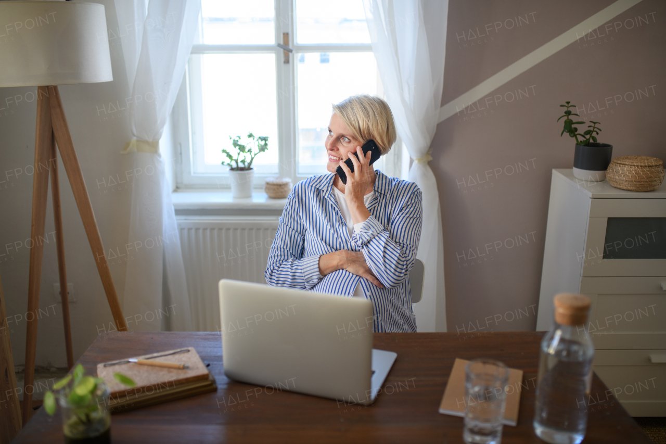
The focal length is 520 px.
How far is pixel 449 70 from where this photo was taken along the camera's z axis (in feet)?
8.30

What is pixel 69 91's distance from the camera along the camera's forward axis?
8.41ft

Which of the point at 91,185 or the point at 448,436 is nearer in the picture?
the point at 448,436

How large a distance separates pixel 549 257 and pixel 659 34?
3.75 feet

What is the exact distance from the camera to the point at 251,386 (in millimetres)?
1248

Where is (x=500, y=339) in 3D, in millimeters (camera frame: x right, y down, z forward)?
(473, 331, 1479)

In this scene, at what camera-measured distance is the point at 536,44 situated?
2475mm

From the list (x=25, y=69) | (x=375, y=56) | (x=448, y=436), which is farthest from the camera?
(x=375, y=56)

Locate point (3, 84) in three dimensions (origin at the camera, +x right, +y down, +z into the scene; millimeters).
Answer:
(-1160, -484, 1841)

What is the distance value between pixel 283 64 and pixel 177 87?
0.59 m

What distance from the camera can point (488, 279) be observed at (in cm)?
278

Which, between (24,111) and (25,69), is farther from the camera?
(24,111)

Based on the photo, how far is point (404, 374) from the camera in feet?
4.26

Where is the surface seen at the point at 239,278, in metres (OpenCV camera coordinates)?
(-0.51, 0.30, 2.83)

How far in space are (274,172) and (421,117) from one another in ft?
3.07

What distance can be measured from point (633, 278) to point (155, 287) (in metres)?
2.22

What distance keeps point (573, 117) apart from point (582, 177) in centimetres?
38

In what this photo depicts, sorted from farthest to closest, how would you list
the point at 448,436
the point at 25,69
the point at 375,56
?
the point at 375,56, the point at 25,69, the point at 448,436

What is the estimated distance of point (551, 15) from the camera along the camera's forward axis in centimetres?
244

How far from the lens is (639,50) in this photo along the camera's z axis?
2439 millimetres

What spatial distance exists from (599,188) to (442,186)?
28.8 inches

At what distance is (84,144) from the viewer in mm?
2627

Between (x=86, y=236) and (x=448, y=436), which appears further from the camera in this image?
(x=86, y=236)
